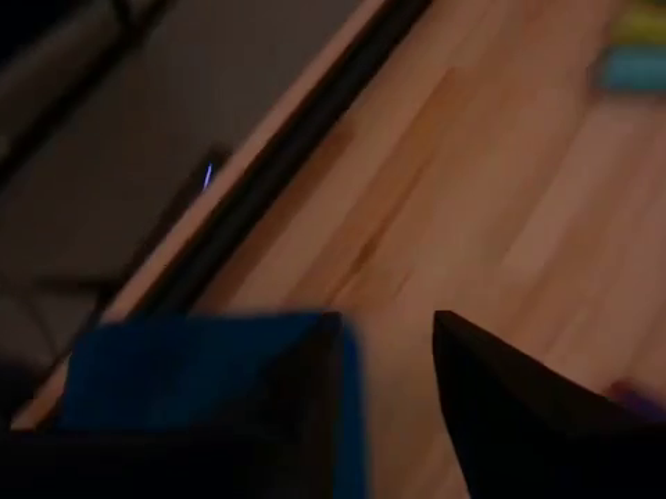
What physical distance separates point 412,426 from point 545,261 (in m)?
0.12

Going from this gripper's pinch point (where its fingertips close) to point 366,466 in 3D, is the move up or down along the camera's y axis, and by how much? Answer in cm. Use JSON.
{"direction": "down", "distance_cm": 9.0}

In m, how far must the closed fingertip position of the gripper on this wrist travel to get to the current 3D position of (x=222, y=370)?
0.12

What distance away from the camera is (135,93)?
1458 mm

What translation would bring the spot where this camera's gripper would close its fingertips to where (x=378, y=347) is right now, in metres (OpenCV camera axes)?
(0.011, 0.033, 0.136)

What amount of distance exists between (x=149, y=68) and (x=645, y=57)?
59.93 inches

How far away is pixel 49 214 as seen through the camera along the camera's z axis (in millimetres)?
1360

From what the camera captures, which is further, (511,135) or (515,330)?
(511,135)

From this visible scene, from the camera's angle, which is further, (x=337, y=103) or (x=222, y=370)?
(x=337, y=103)

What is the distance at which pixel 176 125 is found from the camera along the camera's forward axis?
1.42 metres

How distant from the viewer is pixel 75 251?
4.323 ft

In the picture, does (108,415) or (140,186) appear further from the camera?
(140,186)

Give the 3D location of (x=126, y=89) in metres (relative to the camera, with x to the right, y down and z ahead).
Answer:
(-0.663, -0.517, 1.465)

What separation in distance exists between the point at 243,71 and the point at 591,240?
4.591 feet

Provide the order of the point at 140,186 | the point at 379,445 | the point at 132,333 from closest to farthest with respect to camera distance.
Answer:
the point at 132,333
the point at 379,445
the point at 140,186

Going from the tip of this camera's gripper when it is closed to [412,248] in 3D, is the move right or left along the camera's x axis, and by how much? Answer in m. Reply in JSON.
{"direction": "right", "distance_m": 0.033}

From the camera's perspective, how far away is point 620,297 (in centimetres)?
24.2

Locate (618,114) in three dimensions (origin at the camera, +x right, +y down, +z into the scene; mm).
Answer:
(179, -85, 274)

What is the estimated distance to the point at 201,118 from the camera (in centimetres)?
141.8

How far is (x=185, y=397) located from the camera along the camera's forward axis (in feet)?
0.67

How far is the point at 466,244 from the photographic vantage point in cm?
25.8

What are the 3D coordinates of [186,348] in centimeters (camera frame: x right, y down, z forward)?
(-6.5, 4.4, 20.3)

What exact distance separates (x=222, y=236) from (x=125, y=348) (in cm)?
8.8

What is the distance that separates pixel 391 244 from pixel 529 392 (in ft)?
0.65

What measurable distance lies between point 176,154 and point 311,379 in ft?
4.70

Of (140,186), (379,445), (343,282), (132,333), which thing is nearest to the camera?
(132,333)

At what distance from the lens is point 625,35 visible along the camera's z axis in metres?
0.28
